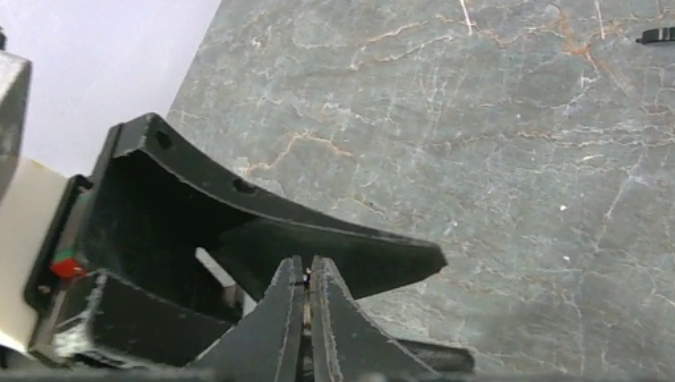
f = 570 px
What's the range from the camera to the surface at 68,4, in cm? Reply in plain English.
The surface at 68,4 is at a depth of 64.9 cm.
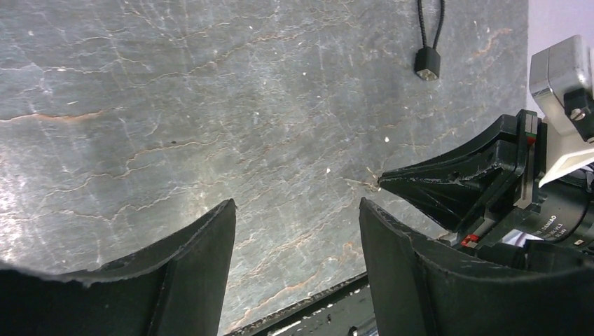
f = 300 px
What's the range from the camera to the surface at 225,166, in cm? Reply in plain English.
The surface at 225,166 is at a depth of 24.2 cm.
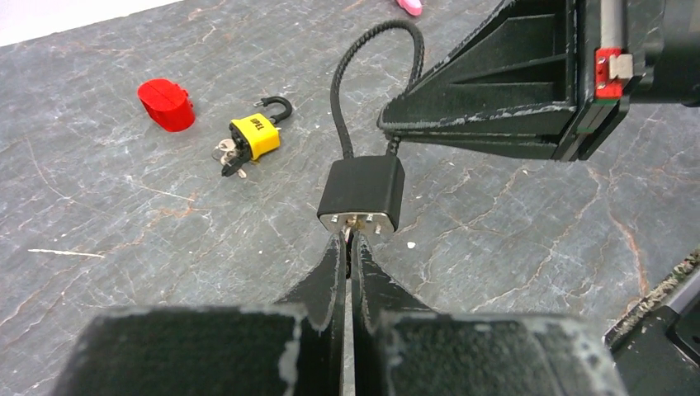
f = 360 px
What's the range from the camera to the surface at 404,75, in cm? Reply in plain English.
The surface at 404,75 is at a depth of 47.0 cm.
